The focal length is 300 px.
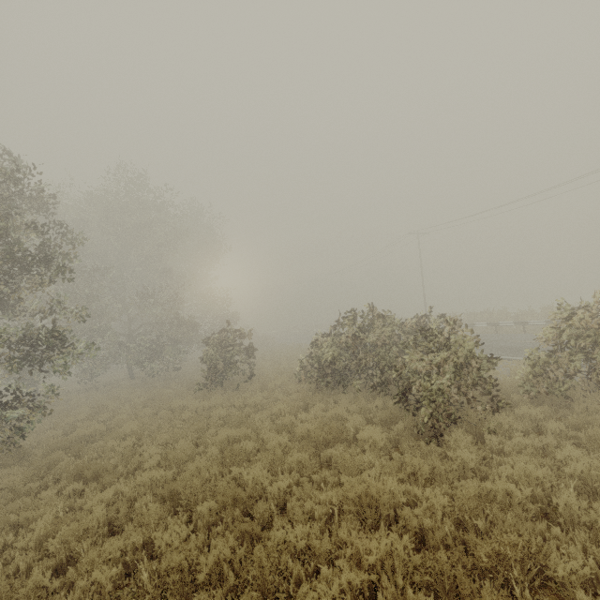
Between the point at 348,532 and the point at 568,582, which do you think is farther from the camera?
the point at 348,532

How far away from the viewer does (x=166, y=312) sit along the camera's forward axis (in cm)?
2339

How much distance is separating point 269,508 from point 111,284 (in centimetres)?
2509

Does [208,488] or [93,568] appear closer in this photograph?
[93,568]

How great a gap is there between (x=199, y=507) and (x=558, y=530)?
18.3 ft

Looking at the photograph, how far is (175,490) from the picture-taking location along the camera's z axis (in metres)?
6.22

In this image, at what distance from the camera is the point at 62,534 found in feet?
17.4

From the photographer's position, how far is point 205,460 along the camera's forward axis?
311 inches

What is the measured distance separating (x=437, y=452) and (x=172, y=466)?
6529mm

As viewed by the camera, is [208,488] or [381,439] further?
[381,439]

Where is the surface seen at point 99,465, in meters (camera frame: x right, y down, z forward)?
(-5.18, 4.29, 7.77)

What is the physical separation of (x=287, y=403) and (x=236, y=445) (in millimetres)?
3772

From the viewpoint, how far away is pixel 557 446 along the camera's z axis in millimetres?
6414

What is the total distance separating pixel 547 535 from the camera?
13.5ft

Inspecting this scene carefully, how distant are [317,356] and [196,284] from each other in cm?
3031

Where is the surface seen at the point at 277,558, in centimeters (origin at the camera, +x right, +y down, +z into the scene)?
(-31, 365, 424)

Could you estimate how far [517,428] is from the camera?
7.48 m

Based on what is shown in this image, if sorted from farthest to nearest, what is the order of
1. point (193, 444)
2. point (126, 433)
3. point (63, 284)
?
point (63, 284) → point (126, 433) → point (193, 444)

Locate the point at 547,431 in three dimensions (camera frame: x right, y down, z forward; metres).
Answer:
(5.83, 3.11, 7.08)

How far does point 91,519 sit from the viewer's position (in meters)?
5.74

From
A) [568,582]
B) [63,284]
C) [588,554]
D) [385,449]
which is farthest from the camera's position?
[63,284]

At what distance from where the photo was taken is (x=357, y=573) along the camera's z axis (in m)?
4.00
